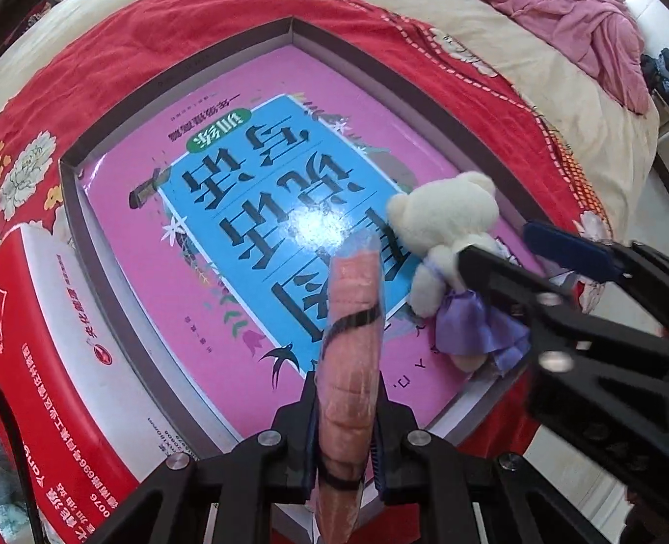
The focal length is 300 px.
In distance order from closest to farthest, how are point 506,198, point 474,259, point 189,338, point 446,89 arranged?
point 474,259 → point 189,338 → point 506,198 → point 446,89

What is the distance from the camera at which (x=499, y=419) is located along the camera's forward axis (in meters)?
0.145

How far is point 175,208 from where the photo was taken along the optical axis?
0.543 feet

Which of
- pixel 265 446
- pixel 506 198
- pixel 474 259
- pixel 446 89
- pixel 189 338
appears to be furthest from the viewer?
pixel 446 89

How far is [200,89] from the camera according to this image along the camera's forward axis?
0.191 metres

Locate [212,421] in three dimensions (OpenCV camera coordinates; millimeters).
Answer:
(-64, 75, 132)

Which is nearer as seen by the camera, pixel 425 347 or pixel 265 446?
pixel 265 446

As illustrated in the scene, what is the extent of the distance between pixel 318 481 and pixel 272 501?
0.64 inches

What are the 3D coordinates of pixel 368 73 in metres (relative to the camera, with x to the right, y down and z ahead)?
(0.024, -0.149, 0.189)

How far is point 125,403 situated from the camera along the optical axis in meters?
0.089

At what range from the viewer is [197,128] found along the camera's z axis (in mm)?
182

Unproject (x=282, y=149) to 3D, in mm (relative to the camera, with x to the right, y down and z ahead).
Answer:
(-34, -79, 181)

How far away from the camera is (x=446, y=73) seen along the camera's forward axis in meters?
0.220

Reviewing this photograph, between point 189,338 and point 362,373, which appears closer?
point 362,373

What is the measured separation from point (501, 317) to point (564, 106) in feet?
1.047

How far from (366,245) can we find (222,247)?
0.353ft

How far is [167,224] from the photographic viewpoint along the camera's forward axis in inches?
6.40

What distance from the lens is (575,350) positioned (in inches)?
2.51

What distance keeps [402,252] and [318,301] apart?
0.180 feet

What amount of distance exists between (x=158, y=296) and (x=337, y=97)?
0.181m

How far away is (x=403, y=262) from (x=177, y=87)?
0.217m

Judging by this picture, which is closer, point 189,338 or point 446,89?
point 189,338

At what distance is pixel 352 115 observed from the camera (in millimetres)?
194
